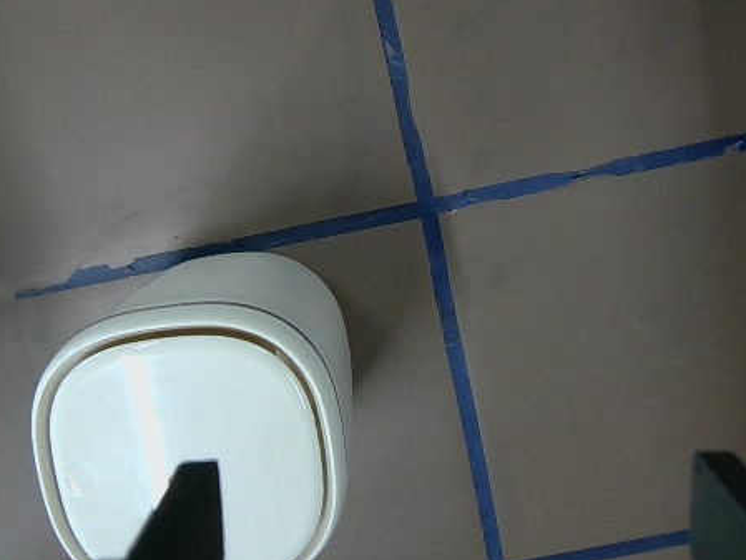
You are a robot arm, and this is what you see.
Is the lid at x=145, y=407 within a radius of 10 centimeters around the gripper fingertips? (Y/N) N
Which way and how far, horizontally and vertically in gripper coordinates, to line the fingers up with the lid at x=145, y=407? 11.5 centimeters left; 4.7 centimeters down
